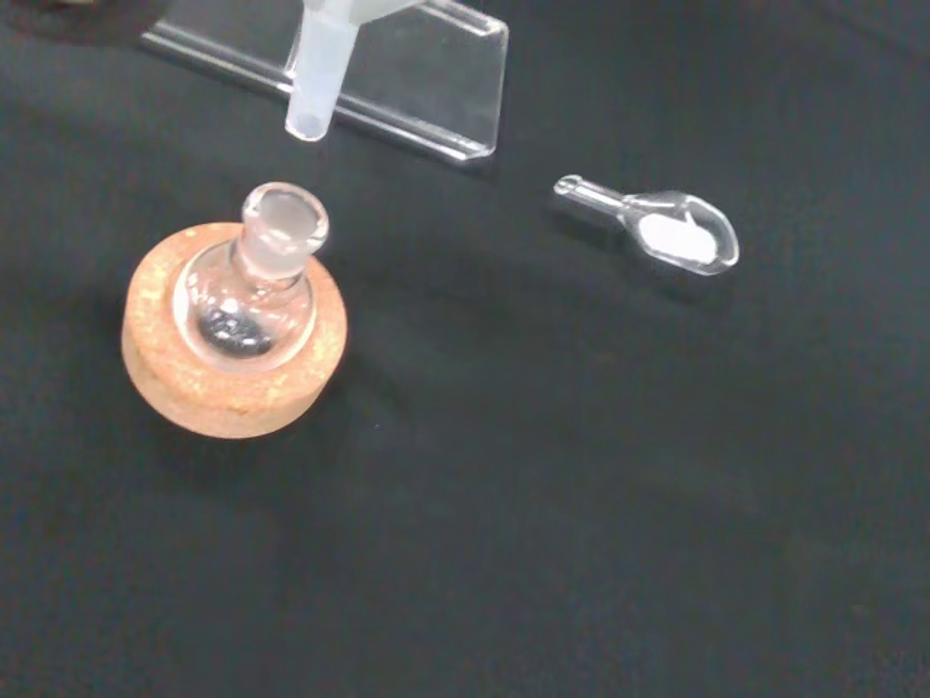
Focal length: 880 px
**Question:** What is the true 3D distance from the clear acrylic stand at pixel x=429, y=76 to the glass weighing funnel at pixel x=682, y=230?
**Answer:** Approximately 15.5 centimetres

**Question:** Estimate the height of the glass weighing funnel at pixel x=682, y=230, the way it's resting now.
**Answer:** Approximately 1.8 centimetres

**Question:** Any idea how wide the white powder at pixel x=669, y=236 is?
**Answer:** Approximately 1.9 centimetres

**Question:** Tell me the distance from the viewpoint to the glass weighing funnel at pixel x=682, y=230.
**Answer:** Approximately 47.2 centimetres

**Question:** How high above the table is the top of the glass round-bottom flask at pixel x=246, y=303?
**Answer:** Approximately 8.8 centimetres

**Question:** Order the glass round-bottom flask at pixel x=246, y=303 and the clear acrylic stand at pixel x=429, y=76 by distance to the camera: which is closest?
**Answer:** The glass round-bottom flask

